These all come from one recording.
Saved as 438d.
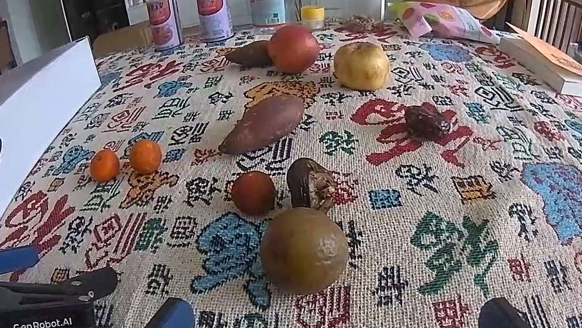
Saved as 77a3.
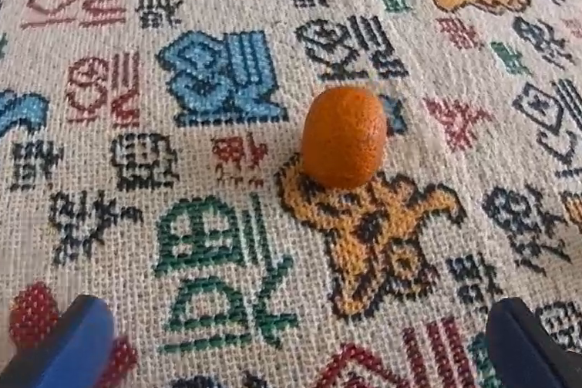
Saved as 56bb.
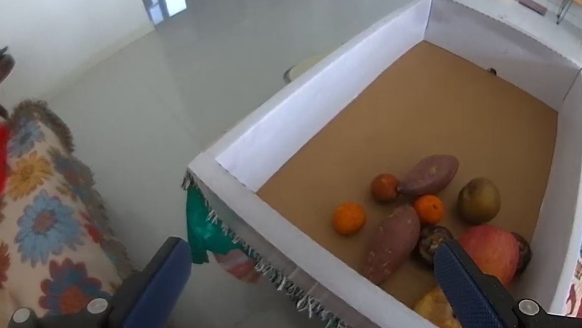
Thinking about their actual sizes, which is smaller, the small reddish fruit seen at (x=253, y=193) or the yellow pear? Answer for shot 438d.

small reddish fruit

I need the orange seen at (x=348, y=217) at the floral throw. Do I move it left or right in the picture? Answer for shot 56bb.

left

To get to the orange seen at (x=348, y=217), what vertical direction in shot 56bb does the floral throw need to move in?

up

